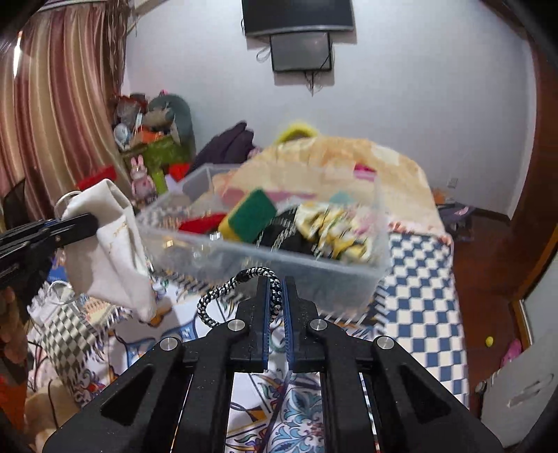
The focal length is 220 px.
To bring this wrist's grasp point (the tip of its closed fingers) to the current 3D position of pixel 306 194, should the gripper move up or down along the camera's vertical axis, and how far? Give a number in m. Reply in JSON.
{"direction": "up", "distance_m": 0.087}

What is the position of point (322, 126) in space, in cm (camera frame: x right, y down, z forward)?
(35.4, -74.9, 138.6)

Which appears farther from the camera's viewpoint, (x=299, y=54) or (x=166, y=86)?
(x=166, y=86)

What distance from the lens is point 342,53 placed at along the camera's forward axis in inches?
39.65

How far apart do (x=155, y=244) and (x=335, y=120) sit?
147.8 centimetres

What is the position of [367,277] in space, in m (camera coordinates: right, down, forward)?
(0.070, 0.035, 0.147)

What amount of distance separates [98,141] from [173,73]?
0.86 meters

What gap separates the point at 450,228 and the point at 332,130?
1.08m

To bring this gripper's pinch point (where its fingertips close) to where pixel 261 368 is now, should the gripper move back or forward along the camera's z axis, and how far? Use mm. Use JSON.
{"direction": "back", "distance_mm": 64}

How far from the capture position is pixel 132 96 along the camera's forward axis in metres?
1.35

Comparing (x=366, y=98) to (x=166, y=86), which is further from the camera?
(x=166, y=86)

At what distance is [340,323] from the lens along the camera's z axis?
17.1cm

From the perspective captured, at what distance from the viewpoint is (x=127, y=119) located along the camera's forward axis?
1.44m

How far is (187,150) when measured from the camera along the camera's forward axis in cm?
169.2

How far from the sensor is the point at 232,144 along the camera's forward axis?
90.1 centimetres

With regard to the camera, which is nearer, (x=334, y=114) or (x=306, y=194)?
(x=306, y=194)

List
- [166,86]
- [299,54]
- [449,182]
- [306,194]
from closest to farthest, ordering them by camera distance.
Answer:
[306,194] → [299,54] → [449,182] → [166,86]

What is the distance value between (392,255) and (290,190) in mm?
162

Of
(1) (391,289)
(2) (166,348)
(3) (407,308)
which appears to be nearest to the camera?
(2) (166,348)

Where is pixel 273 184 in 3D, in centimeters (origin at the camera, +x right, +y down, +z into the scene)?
(0.2, -6.8, 30.5)

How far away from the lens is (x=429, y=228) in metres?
0.26

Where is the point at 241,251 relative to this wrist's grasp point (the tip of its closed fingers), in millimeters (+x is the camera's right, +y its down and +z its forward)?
(-26, -21, 46)

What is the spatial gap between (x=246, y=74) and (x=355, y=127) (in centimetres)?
87.8

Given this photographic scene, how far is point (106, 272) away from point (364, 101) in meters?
1.58

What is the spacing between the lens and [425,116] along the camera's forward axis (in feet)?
3.50

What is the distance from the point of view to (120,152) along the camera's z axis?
1399 mm

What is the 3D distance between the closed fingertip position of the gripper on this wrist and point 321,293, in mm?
65
